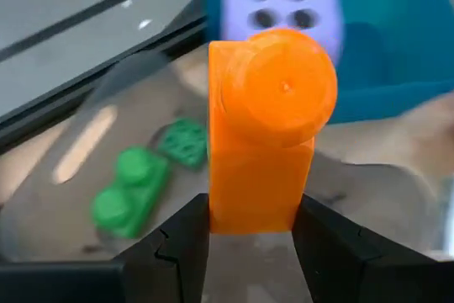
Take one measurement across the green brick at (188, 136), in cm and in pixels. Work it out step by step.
Actual span: about 3.4 cm
Edge pixels: (177, 160), (196, 123)
Apparent span = sqrt((196 - 177)^2 + (160 - 123)^2) = 42 px
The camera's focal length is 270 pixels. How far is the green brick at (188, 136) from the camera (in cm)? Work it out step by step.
Distance = focal length * actual span / apparent span = 270 * 3.4 / 42 = 21.9 cm
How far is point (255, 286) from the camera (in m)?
0.198
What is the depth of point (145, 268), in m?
0.042
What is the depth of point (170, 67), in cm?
25.9
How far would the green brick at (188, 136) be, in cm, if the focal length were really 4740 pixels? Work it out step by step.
Distance = focal length * actual span / apparent span = 4740 * 3.4 / 42 = 383.7 cm
